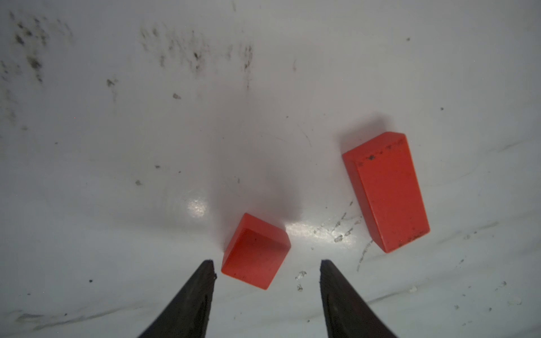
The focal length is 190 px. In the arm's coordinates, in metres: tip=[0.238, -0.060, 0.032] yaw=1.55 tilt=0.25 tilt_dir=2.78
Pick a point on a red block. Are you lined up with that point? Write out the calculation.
Red block: pixel (378, 162)
Where the gripper would land: (267, 261)
Offset right in the picture ≈ 0.058 m
Offset up in the picture ≈ 0.049 m
Picture right, in the arm's axes = (cos(yaw), sin(yaw)) = (cos(1.55), sin(1.55)) = (0.021, 1.000)
Picture up, in the arm's axes = (-sin(yaw), cos(yaw)) = (-1.000, 0.021)
Move = offset right × picture right + offset up × picture up = 0.058 × (0.021, 1.000) + 0.049 × (-1.000, 0.021) = (-0.048, 0.059) m
New position = tip + move = (0.238, -0.060) + (-0.048, 0.059) = (0.190, -0.001) m
Length of the move = √((-0.048)² + 0.059²) = 0.076 m
Lined up (within 0.02 m)? 0.076 ≥ 0.02, so no
